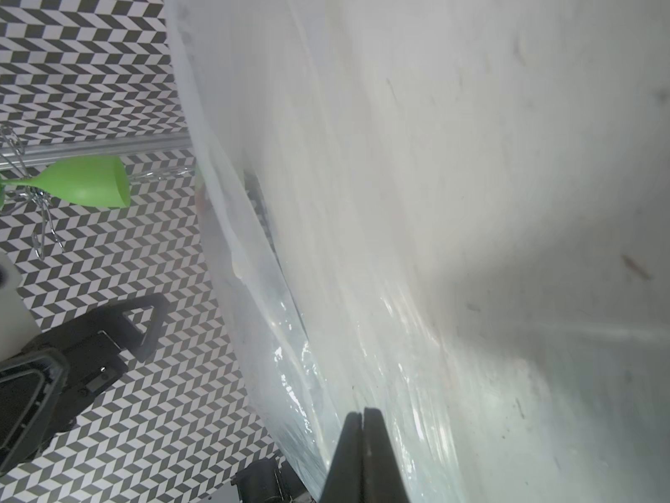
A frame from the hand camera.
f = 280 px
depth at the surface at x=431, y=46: 7 cm
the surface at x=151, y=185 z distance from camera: 69 cm
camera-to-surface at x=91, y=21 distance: 39 cm
